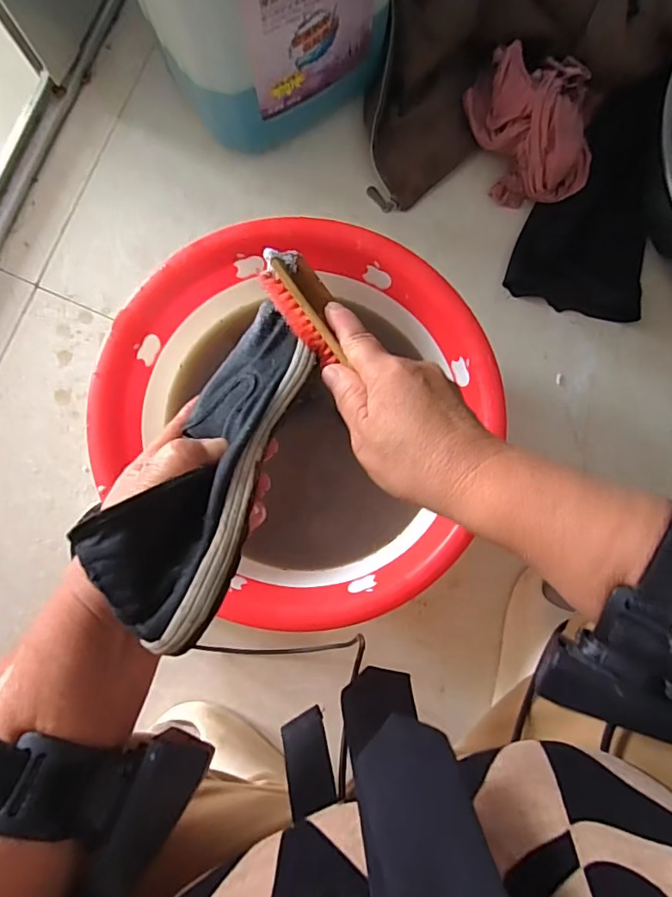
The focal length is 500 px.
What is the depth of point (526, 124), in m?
0.525
